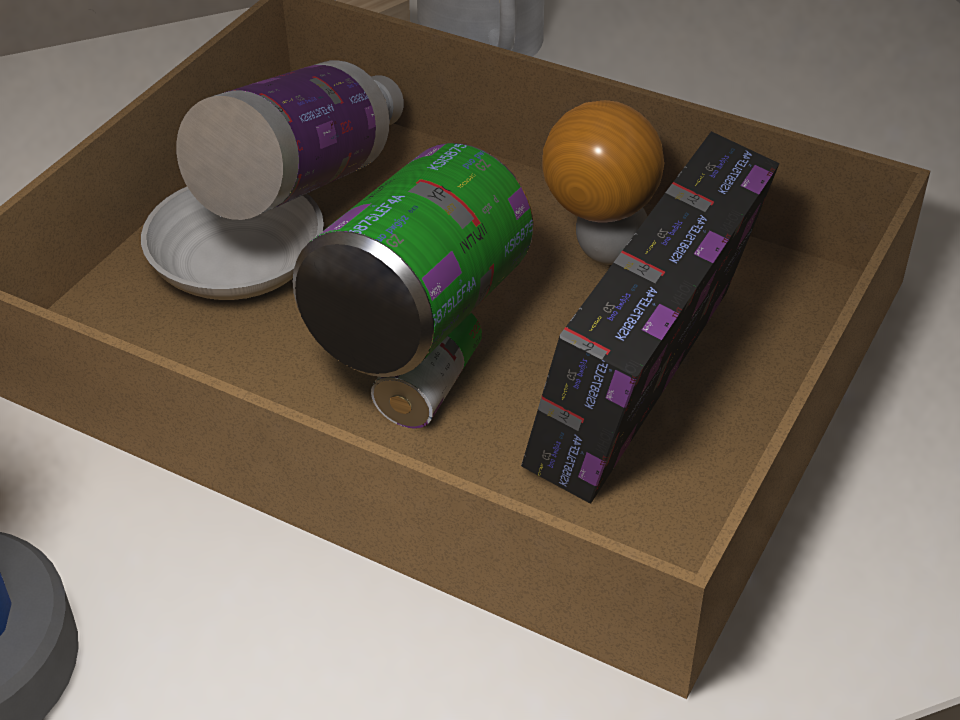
- Work out how far the can located at 413,259 is from the bottle located at 284,136. Report lengths in centimetres.
- Approximately 11.9 cm
- What's the distance from my viewpoint to the bottle located at 284,136 (centimetres)?
- Approximately 71.6 cm
- Need depth of pixel 590,502 from the camera. Report lengths in centimetres.
- Approximately 68.2 cm
